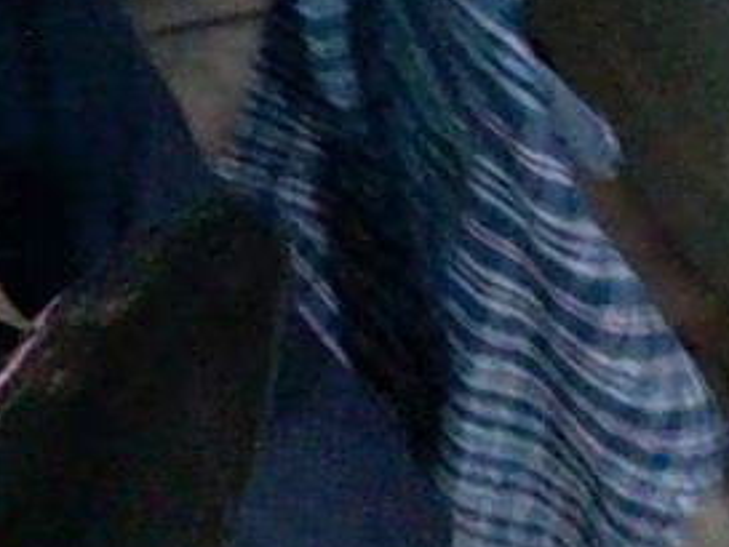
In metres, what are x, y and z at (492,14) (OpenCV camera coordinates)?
(0.036, -0.071, 0.295)

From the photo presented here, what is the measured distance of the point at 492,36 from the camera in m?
0.299

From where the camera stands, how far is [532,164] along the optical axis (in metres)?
0.312

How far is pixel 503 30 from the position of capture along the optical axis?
29.6cm

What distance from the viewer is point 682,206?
2.986 ft

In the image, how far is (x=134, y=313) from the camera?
7.8 cm

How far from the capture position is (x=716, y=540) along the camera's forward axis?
89.4cm

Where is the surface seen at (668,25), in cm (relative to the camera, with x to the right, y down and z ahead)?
(23.6, -19.3, 81.2)

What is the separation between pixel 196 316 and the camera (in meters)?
0.085

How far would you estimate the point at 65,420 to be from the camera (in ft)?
0.229

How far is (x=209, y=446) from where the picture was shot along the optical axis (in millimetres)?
87
